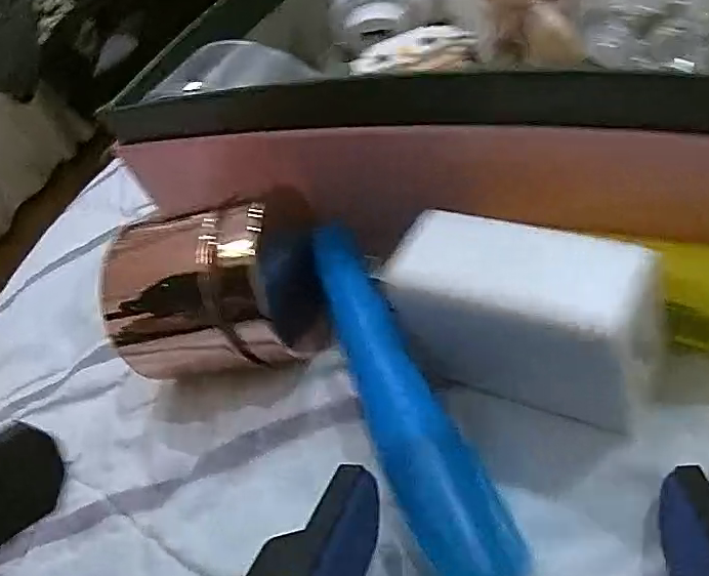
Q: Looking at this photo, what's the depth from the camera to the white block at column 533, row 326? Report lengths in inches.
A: around 4.2 in
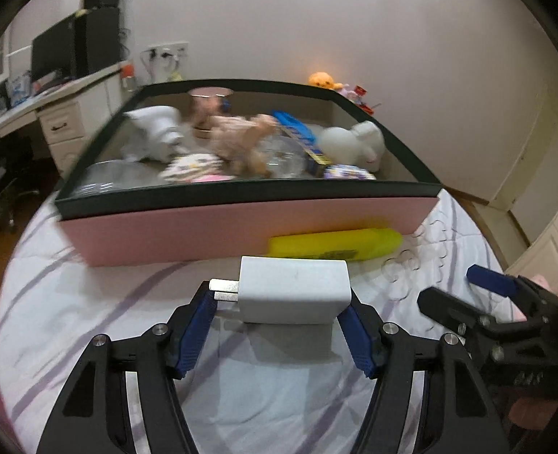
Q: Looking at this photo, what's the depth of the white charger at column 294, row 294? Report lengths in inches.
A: around 3.6 in
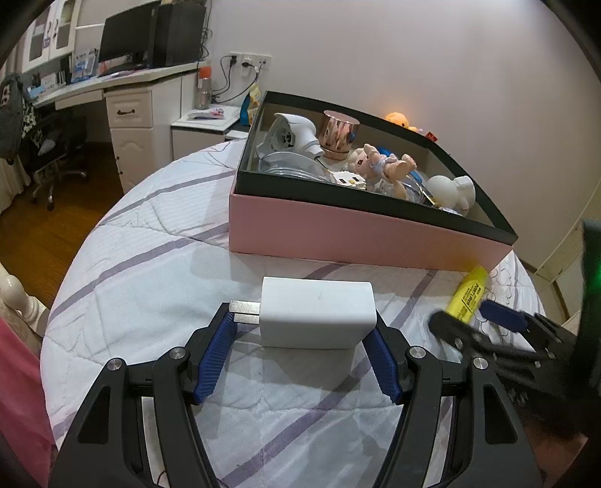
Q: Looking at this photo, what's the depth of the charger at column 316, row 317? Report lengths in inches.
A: around 3.5 in
